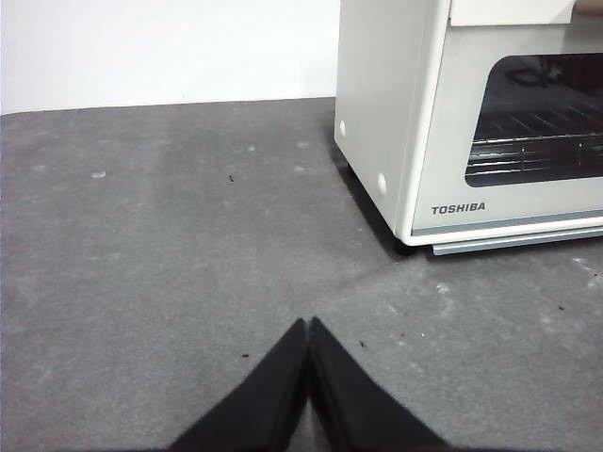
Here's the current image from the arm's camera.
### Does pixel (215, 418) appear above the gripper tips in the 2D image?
No.

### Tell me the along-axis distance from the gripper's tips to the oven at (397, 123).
Approx. 198 mm.

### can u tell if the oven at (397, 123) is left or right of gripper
Should be right.

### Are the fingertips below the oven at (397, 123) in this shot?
Yes.

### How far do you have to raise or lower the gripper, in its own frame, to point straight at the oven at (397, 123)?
Go 34 mm up.

